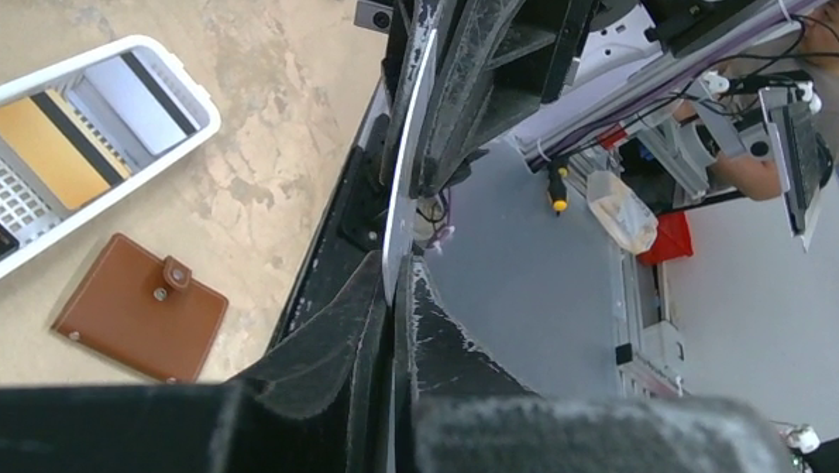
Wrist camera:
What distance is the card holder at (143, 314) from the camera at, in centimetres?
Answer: Roughly 43.7 cm.
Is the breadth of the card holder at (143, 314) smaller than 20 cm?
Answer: Yes.
